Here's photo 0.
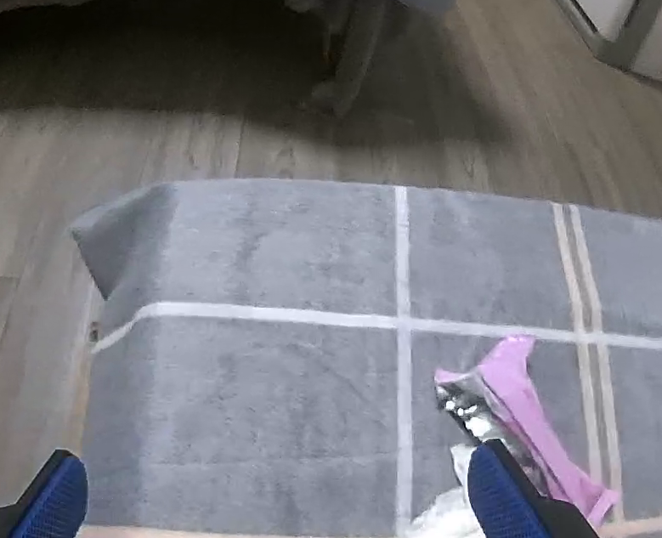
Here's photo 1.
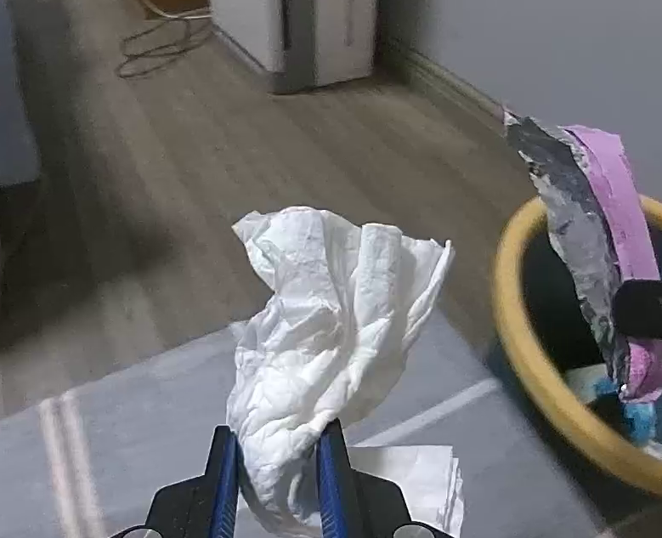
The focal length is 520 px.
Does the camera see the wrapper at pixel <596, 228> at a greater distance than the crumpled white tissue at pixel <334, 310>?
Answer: Yes.
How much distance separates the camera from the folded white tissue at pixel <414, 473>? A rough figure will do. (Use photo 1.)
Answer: The distance between the lens and the folded white tissue at pixel <414, 473> is 13 cm.
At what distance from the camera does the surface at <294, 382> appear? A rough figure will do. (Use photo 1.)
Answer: The depth of the surface at <294, 382> is 12 cm.
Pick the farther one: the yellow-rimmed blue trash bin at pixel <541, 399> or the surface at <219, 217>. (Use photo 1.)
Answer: As for the yellow-rimmed blue trash bin at pixel <541, 399> and the surface at <219, 217>, the farther away is the surface at <219, 217>.
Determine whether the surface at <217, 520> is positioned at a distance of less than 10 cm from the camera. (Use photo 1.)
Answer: Yes.
